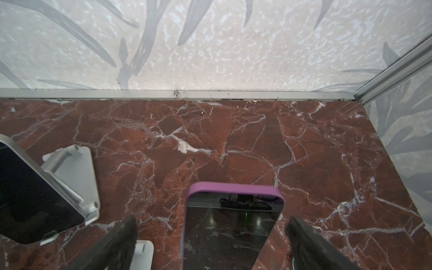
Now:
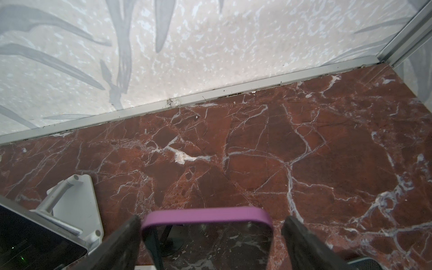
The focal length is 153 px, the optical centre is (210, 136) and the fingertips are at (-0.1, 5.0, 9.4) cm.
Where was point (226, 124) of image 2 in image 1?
[228, 124]
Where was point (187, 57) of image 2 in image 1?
[204, 56]
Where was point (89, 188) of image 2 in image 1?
[88, 160]
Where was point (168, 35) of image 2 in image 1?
[194, 33]
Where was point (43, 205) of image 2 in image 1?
[46, 169]
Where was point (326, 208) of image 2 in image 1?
[301, 208]
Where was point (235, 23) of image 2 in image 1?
[253, 39]
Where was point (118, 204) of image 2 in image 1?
[117, 181]
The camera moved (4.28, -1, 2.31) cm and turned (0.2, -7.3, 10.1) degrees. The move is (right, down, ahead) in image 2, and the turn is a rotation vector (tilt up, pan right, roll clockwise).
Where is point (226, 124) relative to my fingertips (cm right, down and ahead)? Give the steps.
In image 1: (228, 124)
Lens distortion: small
Corrected for the turn = (228, 124) rotated by (-0.2, 7.3, -10.1) degrees = (246, 119)
Shift in x = 246 − 226 = 20 px
Pixels from centre = 246 − 210 = 36 px
Depth = (focal length × move right − pixels from centre × move ahead) / shift = (153 × 4.28 − 36 × 2.31) / 20 = (654.84 − 83.16) / 20 = 571.68 / 20 = 28.6 cm
Right of the camera = (x − centre x) × depth / focal length = (226 − 210) × 28.6 / 153 = 3.0 cm
Down from the camera = (y − centre y) × depth / focal length = (124 − 136) × 28.6 / 153 = -2.2 cm
Offset = (right, down, depth) − fingertips = (3.0, -2.2, 28.6) − (-0.1, 5.0, 9.4) = (3.1, -7.2, 19.2) cm
Between the fingers? no
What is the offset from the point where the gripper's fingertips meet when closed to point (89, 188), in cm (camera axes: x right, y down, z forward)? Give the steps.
In image 1: (88, 160)
Lens distortion: small
Corrected for the turn = (88, 160) rotated by (-0.2, 7.3, -10.1) degrees = (122, 176)
Shift in x = 122 − 89 = 33 px
Pixels from centre = 122 − 210 = -88 px
Depth = (focal length × move right − pixels from centre × move ahead) / shift = (153 × 4.28 − (-88) × 2.31) / 33 = (654.84 − (-203.28)) / 33 = 858.12 / 33 = 26.0 cm
Right of the camera ≈ -20.6 cm
Down from the camera ≈ 8.3 cm
Offset = (right, down, depth) − fingertips = (-20.6, 8.3, 26.0) − (-0.1, 5.0, 9.4) = (-20.5, 3.3, 16.6) cm
Between the fingers? no
